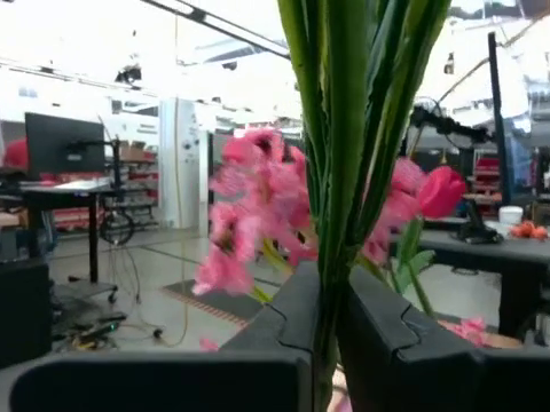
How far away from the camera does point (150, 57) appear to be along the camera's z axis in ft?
16.691

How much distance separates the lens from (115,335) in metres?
2.535

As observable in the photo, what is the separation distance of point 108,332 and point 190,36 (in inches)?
152.92

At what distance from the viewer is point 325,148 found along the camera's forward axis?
0.077 meters

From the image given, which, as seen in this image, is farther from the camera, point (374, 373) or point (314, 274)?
point (314, 274)

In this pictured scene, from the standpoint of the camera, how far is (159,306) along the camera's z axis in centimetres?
306.3

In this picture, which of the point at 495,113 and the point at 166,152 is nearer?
the point at 495,113

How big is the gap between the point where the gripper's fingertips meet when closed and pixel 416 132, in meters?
1.063

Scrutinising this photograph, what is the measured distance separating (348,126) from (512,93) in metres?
1.044

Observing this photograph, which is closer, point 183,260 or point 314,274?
point 314,274

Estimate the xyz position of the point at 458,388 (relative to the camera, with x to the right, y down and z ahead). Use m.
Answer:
(0.020, 0.019, 0.038)

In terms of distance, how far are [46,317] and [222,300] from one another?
4.327 ft

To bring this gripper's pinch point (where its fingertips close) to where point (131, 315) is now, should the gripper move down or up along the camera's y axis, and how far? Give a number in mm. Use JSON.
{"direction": "down", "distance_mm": 810}

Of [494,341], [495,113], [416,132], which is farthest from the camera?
[416,132]

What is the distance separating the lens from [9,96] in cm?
418.2

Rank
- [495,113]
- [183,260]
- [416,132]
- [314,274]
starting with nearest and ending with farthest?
[314,274] → [495,113] → [416,132] → [183,260]

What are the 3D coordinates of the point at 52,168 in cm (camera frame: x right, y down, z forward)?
(-161.4, -27.0, 276.4)

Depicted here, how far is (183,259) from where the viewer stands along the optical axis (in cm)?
441.8

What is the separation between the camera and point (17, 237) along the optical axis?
250.1 cm

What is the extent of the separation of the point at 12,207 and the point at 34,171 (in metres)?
0.306

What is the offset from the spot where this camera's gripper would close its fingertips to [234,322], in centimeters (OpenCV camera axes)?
(-31.6, 84.8, 266.8)

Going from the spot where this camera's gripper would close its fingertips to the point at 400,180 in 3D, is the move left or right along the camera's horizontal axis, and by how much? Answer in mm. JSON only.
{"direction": "right", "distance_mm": 46}

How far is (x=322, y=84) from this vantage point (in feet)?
0.239

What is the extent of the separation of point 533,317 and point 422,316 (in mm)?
895

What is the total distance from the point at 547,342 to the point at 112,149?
3061mm

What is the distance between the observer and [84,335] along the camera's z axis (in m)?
2.474

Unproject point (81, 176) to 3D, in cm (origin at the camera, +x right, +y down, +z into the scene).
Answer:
(-152.9, -23.2, 301.7)
